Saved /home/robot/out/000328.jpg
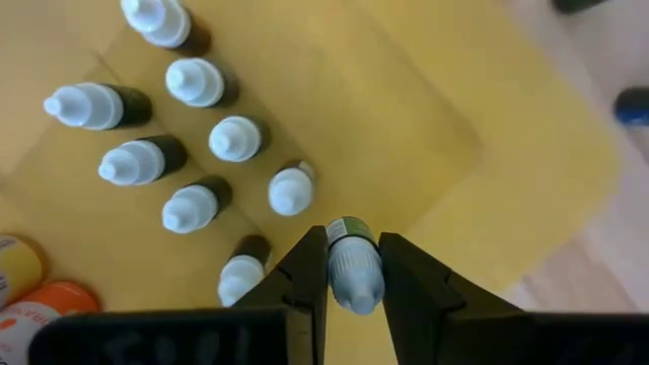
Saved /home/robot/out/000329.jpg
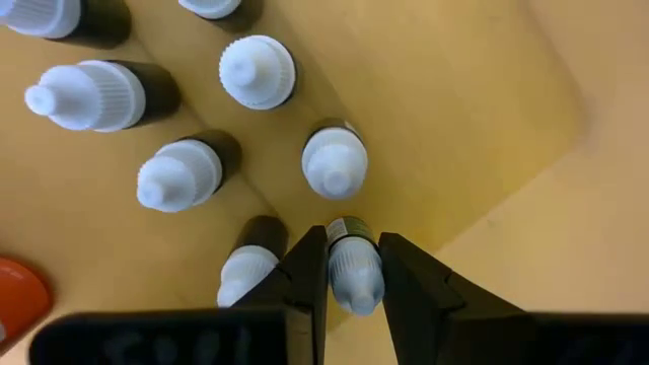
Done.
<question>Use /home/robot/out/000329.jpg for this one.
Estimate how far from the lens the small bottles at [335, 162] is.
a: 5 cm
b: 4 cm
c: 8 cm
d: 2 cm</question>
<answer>c: 8 cm</answer>
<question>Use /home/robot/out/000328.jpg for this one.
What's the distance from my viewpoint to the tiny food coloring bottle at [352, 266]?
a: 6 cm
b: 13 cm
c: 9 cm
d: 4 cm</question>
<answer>c: 9 cm</answer>
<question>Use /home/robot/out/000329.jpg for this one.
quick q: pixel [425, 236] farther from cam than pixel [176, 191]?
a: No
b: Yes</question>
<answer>b: Yes</answer>
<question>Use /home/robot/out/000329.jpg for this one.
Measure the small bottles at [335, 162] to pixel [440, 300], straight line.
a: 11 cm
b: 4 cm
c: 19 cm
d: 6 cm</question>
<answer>b: 4 cm</answer>
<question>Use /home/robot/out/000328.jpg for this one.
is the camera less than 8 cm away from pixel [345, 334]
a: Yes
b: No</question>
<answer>b: No</answer>
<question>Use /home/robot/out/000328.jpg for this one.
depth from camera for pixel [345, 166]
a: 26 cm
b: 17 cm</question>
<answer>b: 17 cm</answer>
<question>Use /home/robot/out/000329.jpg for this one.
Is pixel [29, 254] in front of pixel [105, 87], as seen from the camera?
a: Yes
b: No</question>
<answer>b: No</answer>
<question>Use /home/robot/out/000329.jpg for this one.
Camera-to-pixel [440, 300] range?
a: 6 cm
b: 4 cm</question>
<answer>a: 6 cm</answer>
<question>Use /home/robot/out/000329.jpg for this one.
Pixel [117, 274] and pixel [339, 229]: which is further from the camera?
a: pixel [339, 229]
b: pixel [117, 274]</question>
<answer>b: pixel [117, 274]</answer>
